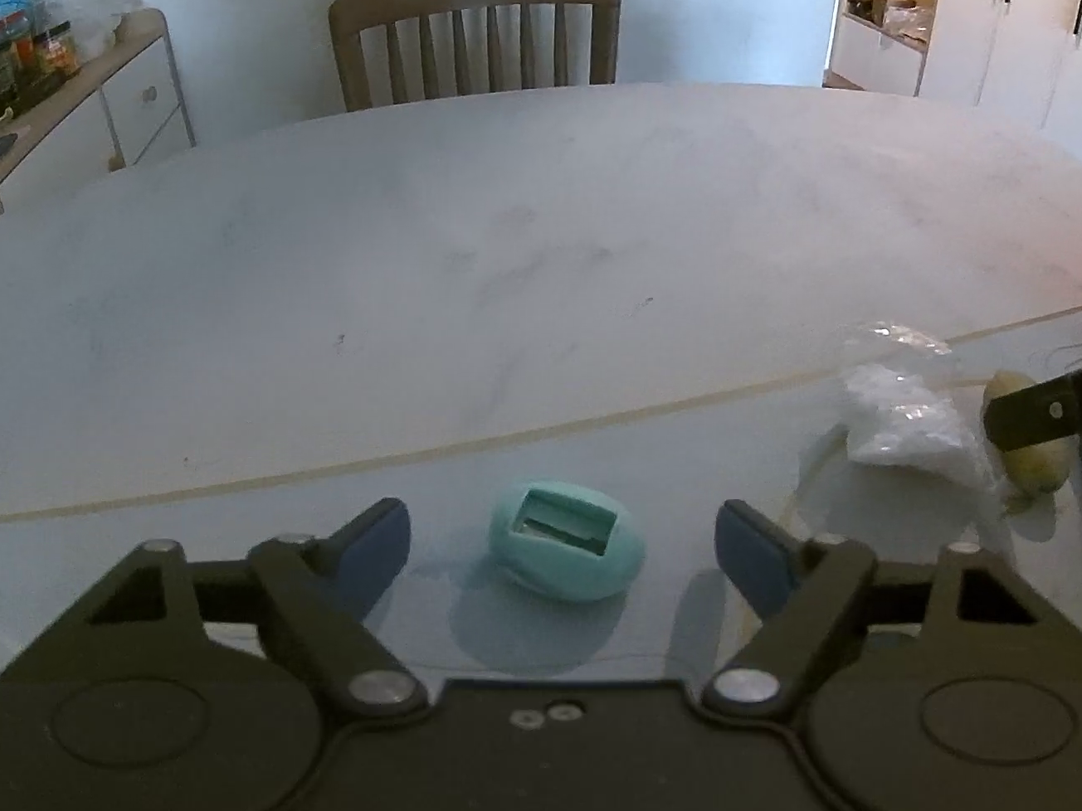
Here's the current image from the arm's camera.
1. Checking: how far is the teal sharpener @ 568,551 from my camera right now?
Depth: 143 mm.
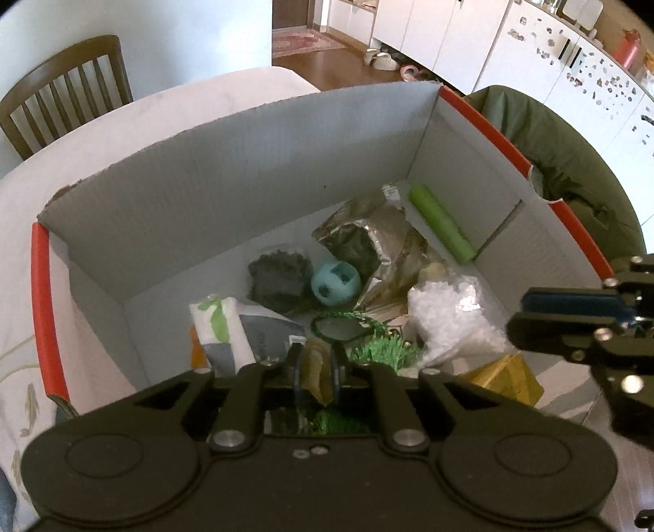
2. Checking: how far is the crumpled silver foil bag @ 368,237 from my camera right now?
Depth: 185 mm.
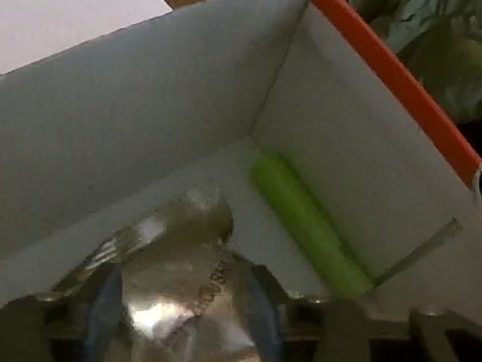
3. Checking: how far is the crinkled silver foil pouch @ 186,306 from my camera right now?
Depth: 192 mm.
